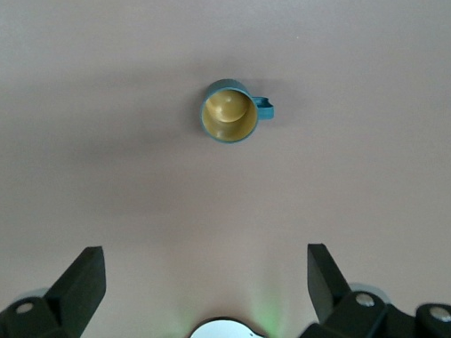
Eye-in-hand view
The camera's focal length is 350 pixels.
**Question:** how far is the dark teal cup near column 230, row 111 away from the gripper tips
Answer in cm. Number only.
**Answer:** 41.9

